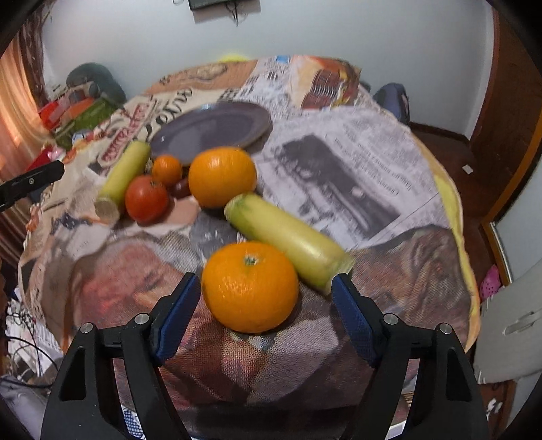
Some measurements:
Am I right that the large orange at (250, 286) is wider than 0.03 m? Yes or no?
yes
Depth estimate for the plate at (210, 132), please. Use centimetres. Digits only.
29.7
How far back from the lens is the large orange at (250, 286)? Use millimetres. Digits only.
112
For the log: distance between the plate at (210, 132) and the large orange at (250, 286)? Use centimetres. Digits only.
26.7
